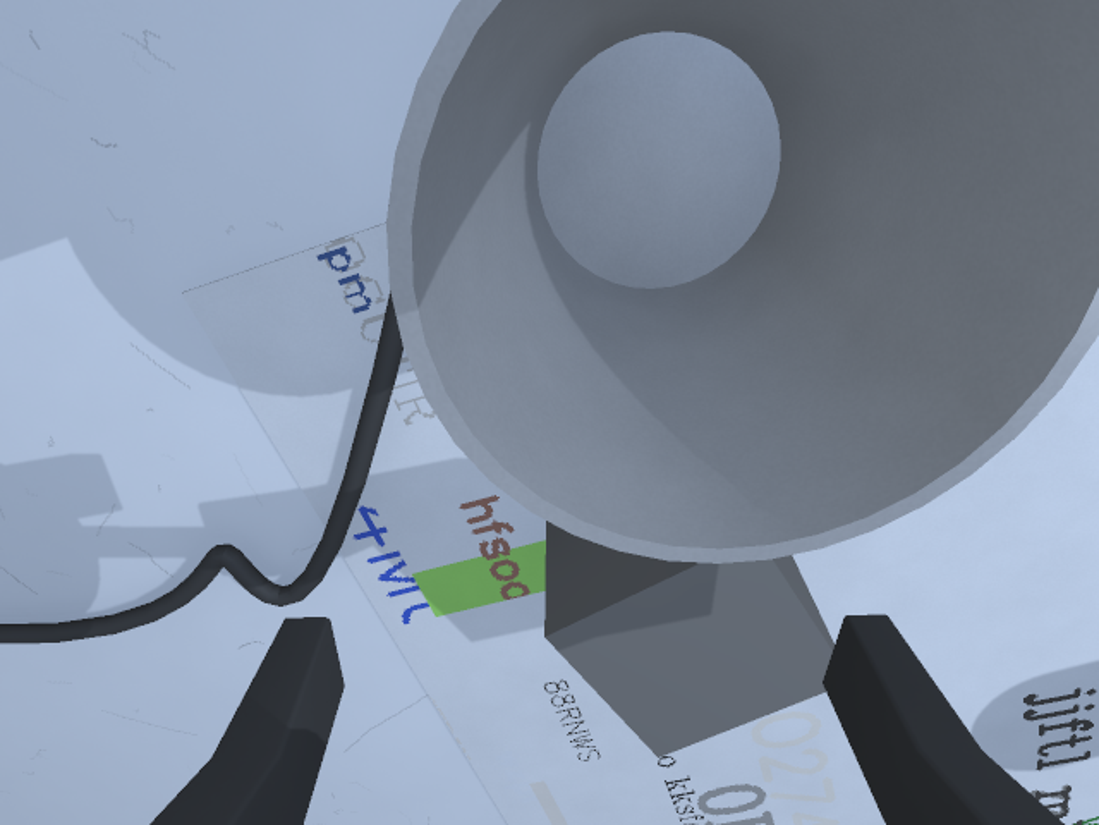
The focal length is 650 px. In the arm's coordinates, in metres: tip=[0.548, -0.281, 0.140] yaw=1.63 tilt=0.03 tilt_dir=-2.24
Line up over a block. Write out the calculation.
Block: pixel (684, 638)
Where the gripper would land: (574, 434)
Error right in the picture: about 0.026 m
Error up in the picture: about -0.024 m
Picture right, in the arm's axes = (cos(yaw), sin(yaw)) = (cos(1.63), sin(1.63)) = (-0.059, 0.998)
Picture up, in the arm's axes = (-sin(yaw), cos(yaw)) = (-0.998, -0.059)
Move = error right * picture right + error up * picture up = 0.026 * (-0.059, 0.998) + (-0.024) * (-0.998, -0.059) = (0.022, 0.027) m
Target = tip + move = (0.548, -0.281) + (0.022, 0.027) = (0.570, -0.254) m
Distance to move = sqrt(0.022^2 + 0.027^2) = 0.035 m
Lined up already (within 0.02 m)? 0.035 >= 0.02, so no
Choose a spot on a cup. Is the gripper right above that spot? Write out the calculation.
Cup: pixel (746, 255)
Where the gripper would land: (574, 434)
Error right in the picture: about 0.041 m
Error up in the picture: about 0.058 m
Picture right, in the arm's axes = (cos(yaw), sin(yaw)) = (cos(1.63), sin(1.63)) = (-0.059, 0.998)
Picture up, in the arm's axes = (-sin(yaw), cos(yaw)) = (-0.998, -0.059)
Move = error right * picture right + error up * picture up = 0.041 * (-0.059, 0.998) + 0.058 * (-0.998, -0.059) = (-0.060, 0.037) m
Target = tip + move = (0.548, -0.281) + (-0.060, 0.037) = (0.488, -0.244) m
Distance to move = sqrt((-0.060)^2 + 0.037^2) = 0.070 m
Lined up (within 0.02 m)? 0.070 >= 0.02, so no
